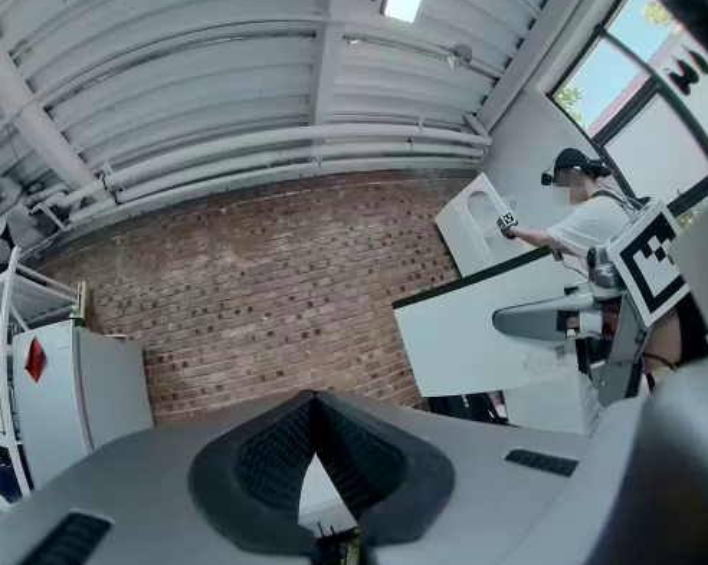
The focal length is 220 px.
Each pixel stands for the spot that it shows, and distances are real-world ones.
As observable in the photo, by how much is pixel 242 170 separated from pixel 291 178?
16.44 inches

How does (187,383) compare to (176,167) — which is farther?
(176,167)

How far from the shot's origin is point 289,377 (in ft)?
3.806

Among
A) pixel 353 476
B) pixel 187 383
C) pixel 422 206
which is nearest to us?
pixel 353 476

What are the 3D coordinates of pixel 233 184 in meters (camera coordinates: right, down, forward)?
(-0.936, -0.792, 1.477)

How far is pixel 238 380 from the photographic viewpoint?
107.2cm

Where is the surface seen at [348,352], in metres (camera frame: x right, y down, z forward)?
(-0.025, 0.433, 1.298)

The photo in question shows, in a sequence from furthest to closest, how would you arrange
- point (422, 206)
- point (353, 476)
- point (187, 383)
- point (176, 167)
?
point (422, 206) > point (176, 167) > point (187, 383) > point (353, 476)

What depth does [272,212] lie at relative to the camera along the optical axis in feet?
4.892

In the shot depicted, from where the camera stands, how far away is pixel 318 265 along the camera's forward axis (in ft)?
4.720

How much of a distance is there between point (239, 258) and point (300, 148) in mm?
903

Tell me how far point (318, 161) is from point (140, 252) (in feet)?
5.011

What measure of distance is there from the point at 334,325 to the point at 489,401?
1027 mm

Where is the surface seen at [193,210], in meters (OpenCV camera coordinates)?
(-1.199, -0.559, 1.333)

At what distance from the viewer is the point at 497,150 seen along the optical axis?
2.015 meters

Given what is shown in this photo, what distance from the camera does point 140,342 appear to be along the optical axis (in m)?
0.950

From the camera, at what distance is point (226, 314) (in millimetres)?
1174

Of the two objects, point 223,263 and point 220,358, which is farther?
point 223,263

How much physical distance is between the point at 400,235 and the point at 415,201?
0.428 meters

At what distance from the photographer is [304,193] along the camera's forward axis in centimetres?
162.0

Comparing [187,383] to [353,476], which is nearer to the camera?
[353,476]

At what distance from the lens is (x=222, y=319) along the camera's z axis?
3.790ft

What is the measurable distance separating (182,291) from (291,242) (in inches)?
31.87
